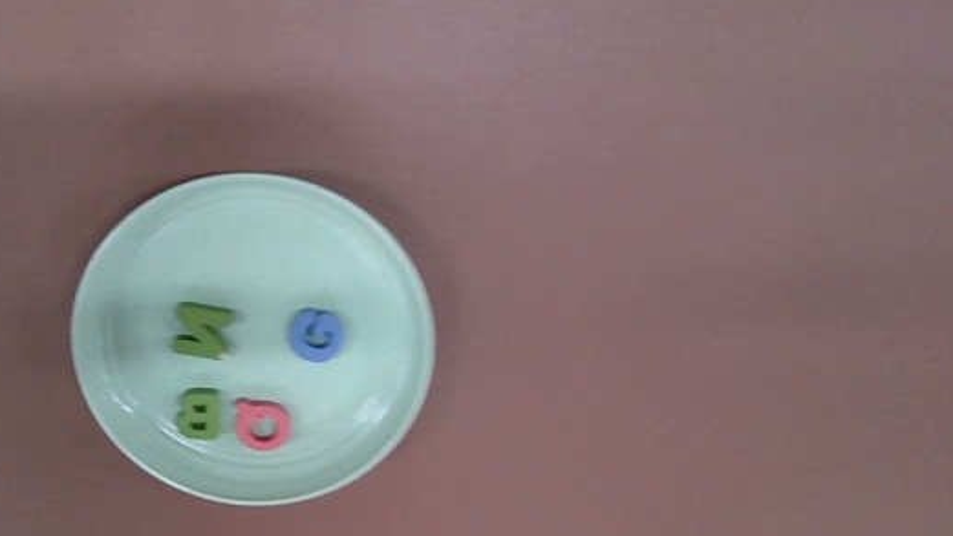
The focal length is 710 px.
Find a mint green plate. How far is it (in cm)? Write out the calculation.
Location: (262, 246)
Endpoints: (72, 339), (432, 339)
Size in the image = 432 - 72 = 360 px
Actual size ≈ 19.6 cm
Depth = focal length * actual size / size in the image = 710 * 19.6 / 360 = 38.7 cm
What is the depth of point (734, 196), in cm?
40.8
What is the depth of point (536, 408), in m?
0.45
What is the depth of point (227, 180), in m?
0.36
